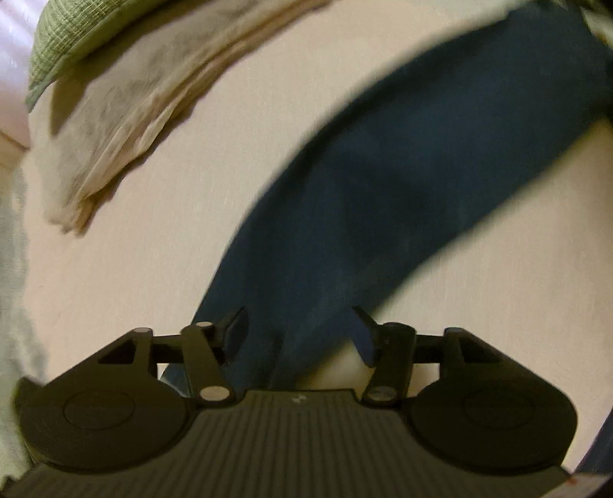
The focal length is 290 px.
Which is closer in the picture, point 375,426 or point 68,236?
point 375,426

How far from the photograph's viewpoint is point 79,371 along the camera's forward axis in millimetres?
60

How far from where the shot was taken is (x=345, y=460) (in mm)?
45

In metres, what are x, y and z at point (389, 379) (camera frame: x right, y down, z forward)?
(0.024, 0.033, 0.070)

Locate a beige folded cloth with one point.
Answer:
(127, 115)

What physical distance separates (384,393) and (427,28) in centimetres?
40.0

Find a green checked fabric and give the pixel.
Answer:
(65, 42)

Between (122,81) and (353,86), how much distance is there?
289mm

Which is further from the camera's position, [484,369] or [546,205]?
[546,205]

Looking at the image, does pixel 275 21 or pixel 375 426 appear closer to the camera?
pixel 375 426

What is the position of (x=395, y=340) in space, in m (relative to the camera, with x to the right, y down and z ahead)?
(0.032, 0.029, 0.092)

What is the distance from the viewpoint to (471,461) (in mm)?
38

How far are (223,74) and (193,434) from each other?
414 mm

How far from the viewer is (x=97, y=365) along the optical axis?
6.5 cm

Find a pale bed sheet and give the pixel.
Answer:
[153,287]

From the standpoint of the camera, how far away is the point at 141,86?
27.3 centimetres

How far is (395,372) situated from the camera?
0.07 m

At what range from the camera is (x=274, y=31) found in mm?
319

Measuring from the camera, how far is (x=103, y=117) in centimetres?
27.0

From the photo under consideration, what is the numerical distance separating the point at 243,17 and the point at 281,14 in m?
0.06
